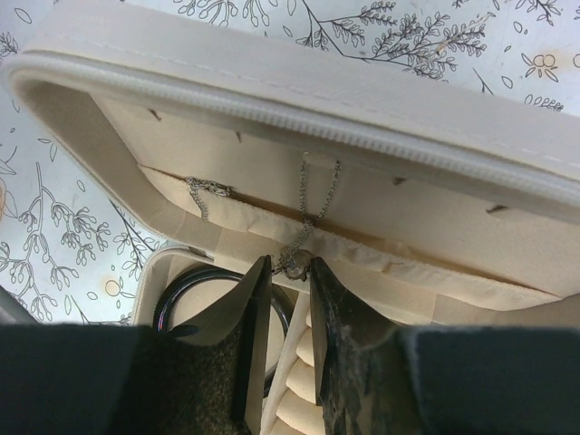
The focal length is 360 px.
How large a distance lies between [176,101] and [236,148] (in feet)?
0.096

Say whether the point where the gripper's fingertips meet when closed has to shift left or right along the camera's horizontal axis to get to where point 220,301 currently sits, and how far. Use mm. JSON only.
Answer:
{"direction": "left", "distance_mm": 19}

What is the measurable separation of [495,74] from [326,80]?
133 millimetres

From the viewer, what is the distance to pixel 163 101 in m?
0.067

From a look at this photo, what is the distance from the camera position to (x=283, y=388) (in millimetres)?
165

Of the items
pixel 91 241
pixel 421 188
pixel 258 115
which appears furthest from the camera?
pixel 91 241

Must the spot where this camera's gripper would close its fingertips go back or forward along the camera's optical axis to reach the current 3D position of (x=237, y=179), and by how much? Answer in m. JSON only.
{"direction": "back", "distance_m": 0.036}

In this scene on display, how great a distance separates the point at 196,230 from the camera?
156mm

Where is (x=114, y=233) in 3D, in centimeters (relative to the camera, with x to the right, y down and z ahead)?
(-9.7, 0.6, 19.2)

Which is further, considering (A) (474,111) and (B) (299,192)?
(B) (299,192)

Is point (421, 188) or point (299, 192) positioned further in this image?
point (299, 192)

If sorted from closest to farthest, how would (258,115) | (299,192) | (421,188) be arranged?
(258,115)
(421,188)
(299,192)

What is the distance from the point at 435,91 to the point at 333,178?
0.111ft

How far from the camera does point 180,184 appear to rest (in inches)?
5.01

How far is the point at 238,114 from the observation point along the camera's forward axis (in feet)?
0.212

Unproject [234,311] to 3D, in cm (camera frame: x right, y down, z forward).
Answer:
(-1.5, 2.3, 8.9)

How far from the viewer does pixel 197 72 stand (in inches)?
2.54

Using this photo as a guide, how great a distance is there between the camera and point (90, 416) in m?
0.030

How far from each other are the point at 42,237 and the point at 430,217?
20.7cm

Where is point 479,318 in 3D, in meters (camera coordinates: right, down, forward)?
(0.077, 0.040, 0.146)

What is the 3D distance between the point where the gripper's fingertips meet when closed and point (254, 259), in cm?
1.7

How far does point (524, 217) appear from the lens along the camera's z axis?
8.2 cm

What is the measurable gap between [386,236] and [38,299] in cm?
20.2

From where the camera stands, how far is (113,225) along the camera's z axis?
0.630ft

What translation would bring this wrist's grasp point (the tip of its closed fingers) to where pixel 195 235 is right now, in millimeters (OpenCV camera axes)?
(-42, -13, 7)

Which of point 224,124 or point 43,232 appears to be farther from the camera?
point 43,232
